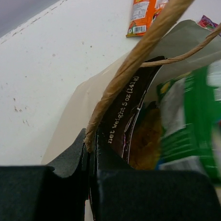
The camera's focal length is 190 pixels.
Q: Depth of the spot at pixel (7, 193) from the viewer? (Unit: meters) Digits only.
A: 0.031
Q: Depth of the spot at pixel (71, 24) from the viewer? (Unit: meters) Digits only.
A: 0.559
Q: Depth of the spot at pixel (114, 164) from the viewer? (Unit: meters) Digits only.
A: 0.086
